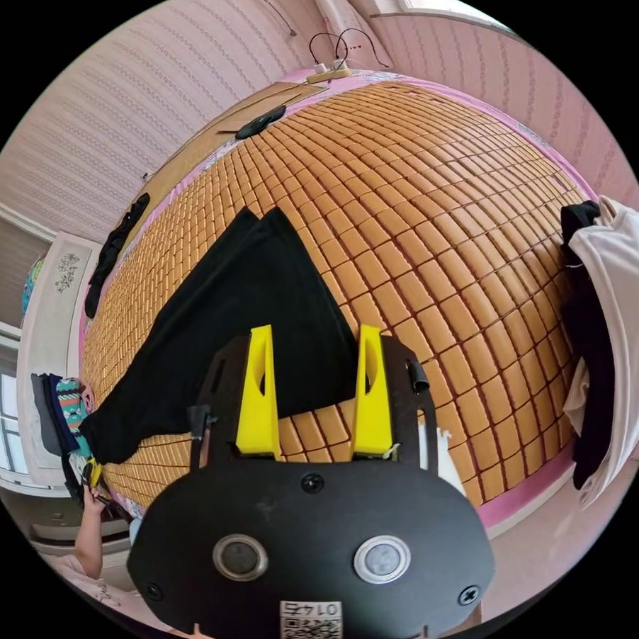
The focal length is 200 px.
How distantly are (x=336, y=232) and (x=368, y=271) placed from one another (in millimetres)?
66

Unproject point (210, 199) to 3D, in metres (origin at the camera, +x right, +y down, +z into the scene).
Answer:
(-0.248, -0.277, 0.363)

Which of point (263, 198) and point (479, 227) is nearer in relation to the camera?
point (479, 227)

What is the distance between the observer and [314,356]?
0.191 m

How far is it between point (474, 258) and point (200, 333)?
14.05 inches

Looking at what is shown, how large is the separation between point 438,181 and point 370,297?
0.188m

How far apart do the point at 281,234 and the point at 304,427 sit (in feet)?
0.762

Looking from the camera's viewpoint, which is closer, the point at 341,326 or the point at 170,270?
the point at 341,326

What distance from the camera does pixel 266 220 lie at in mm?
261

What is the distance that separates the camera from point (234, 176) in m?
0.354

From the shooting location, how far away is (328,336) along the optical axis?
19.1 centimetres

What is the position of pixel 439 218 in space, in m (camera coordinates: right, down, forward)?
(0.134, -0.112, 0.180)

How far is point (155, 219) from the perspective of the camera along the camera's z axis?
0.504 meters

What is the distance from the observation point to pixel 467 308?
0.152 m

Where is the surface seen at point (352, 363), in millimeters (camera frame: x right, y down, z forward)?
(30, 40, 177)

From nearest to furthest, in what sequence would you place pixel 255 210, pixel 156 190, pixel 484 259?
pixel 484 259
pixel 255 210
pixel 156 190

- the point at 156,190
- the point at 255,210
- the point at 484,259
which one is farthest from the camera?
the point at 156,190

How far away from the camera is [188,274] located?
0.305 meters

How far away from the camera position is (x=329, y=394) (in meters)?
0.177

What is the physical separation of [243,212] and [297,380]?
0.283 m

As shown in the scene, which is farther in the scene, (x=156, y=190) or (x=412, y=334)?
(x=156, y=190)

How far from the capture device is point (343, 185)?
238mm

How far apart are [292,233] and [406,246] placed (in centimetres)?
14.1
